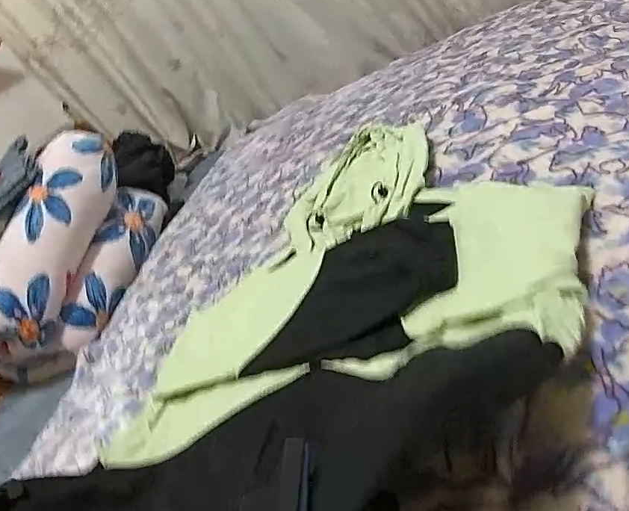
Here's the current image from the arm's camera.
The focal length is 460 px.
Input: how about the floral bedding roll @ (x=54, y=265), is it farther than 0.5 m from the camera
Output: Yes
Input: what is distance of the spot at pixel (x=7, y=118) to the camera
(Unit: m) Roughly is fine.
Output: 1.6 m
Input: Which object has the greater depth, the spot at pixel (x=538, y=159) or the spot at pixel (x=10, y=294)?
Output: The spot at pixel (x=10, y=294)
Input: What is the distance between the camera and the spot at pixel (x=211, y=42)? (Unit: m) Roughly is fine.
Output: 1.5 m
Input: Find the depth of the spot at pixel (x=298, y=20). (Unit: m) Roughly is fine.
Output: 1.4 m
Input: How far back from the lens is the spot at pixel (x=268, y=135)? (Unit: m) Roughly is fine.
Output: 1.4 m
